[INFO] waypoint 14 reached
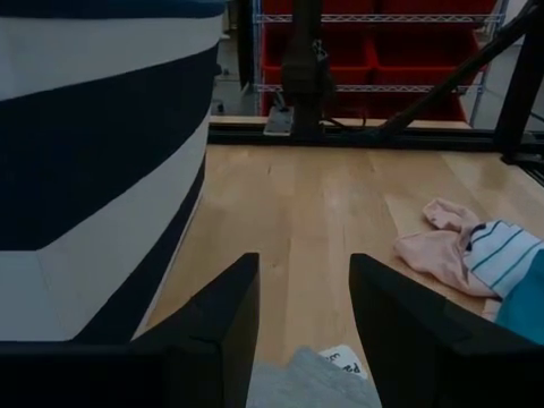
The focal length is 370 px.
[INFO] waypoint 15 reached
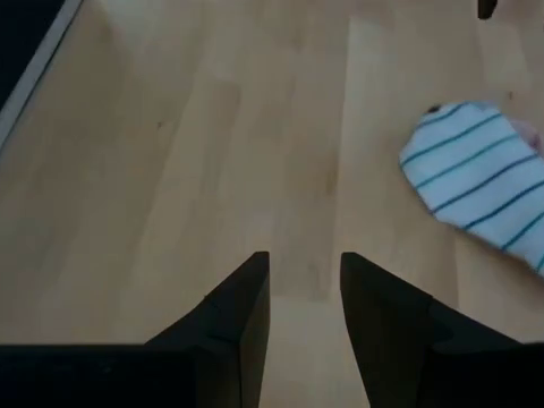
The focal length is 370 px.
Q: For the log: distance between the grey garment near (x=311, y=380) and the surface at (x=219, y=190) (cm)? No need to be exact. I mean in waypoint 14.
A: The 3D distance between the grey garment near (x=311, y=380) and the surface at (x=219, y=190) comes to 32cm.
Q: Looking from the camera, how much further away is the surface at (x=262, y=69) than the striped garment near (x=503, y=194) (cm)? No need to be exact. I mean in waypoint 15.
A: Behind the striped garment near (x=503, y=194), at a greater camera distance, sits the surface at (x=262, y=69), by 8cm.
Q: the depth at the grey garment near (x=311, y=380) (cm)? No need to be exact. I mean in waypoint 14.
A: Looking through the camera, the grey garment near (x=311, y=380) is about 27cm away.
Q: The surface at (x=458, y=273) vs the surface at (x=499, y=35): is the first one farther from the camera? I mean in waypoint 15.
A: No.
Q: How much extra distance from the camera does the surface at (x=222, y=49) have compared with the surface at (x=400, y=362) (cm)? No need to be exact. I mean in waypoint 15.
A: The extra depth of the surface at (x=222, y=49) over the surface at (x=400, y=362) is 27cm.
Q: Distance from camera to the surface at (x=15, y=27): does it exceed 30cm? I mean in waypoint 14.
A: No.
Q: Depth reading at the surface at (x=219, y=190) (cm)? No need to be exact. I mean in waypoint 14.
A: Looking through the camera, the surface at (x=219, y=190) is about 54cm away.
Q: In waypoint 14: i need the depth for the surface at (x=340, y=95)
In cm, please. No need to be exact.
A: The estimated depth of the surface at (x=340, y=95) from the camera is 194cm.
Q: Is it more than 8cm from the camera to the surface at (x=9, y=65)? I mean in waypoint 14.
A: Yes.
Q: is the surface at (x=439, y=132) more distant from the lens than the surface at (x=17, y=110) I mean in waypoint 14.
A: Yes.
